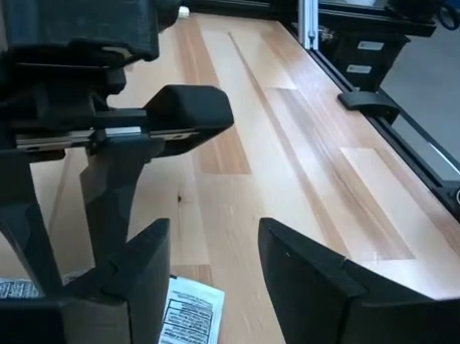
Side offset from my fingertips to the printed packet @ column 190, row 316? Left by 9 millimeters.
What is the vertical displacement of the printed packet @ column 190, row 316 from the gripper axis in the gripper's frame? Down by 59 millimeters.
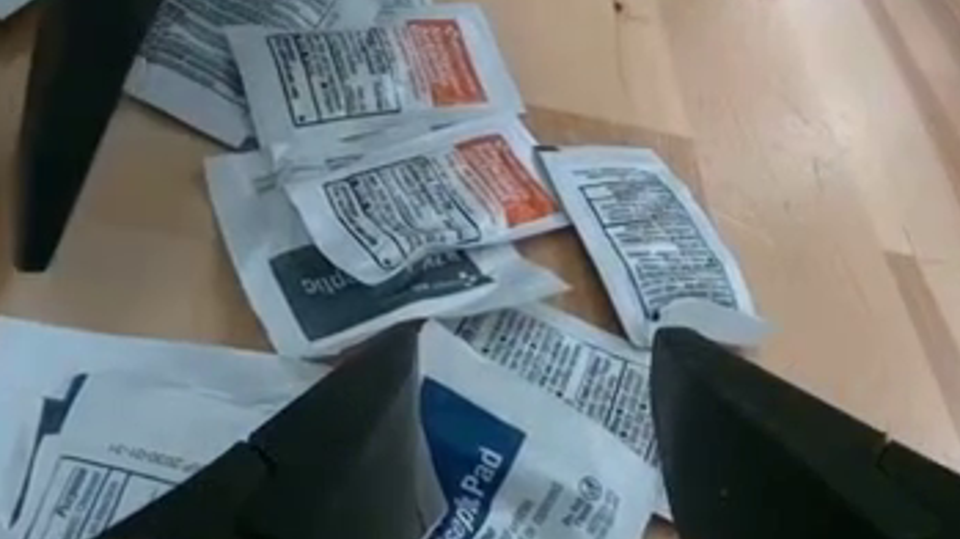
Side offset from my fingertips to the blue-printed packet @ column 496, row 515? Left by 5 millimeters.
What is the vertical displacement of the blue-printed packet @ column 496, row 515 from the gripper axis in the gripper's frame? Down by 30 millimeters.
